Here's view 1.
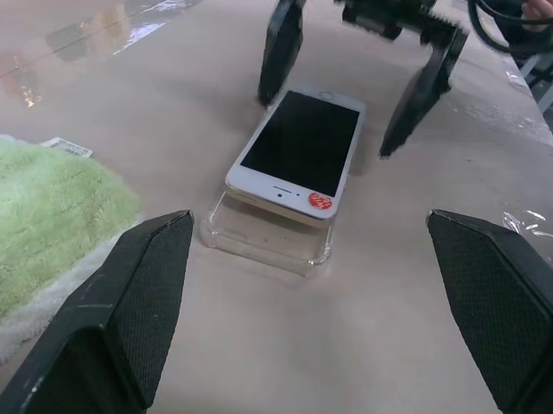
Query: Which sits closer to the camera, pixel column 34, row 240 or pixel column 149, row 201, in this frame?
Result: Pixel column 34, row 240
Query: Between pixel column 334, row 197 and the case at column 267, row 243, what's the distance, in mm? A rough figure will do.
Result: 39 millimeters
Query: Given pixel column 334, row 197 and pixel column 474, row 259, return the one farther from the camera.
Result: Pixel column 334, row 197
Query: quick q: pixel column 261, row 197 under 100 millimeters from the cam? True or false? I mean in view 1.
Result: False
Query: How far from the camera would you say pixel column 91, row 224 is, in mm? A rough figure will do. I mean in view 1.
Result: 140 millimeters
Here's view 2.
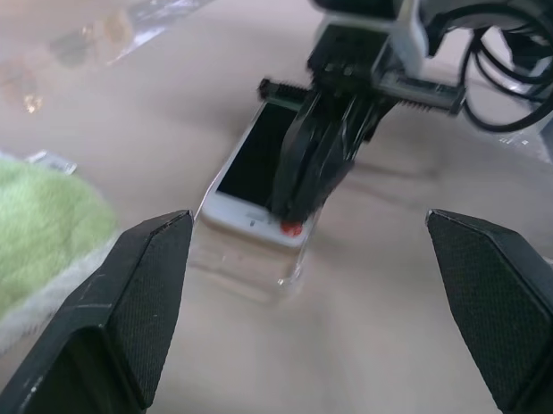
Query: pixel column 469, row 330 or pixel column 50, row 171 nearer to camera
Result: Pixel column 469, row 330
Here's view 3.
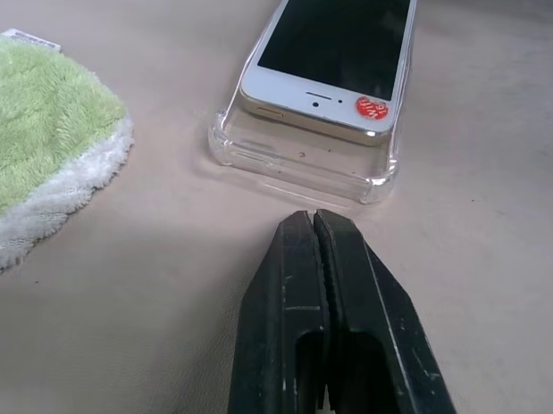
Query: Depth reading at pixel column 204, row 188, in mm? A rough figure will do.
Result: 105 millimeters
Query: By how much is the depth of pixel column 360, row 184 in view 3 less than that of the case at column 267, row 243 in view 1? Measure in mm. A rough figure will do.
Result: 53 millimeters
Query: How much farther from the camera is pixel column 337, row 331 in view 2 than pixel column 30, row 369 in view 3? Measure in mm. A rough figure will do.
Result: 71 millimeters
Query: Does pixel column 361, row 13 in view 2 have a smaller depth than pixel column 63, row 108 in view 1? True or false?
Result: True
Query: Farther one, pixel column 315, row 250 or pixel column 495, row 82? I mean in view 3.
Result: Pixel column 495, row 82
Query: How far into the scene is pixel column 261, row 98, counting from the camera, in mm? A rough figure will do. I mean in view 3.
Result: 121 millimeters
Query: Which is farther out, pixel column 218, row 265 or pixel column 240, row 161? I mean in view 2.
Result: Pixel column 240, row 161
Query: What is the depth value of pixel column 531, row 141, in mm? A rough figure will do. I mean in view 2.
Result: 281 millimeters
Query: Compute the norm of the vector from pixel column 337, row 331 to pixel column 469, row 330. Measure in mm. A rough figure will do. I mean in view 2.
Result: 74 millimeters
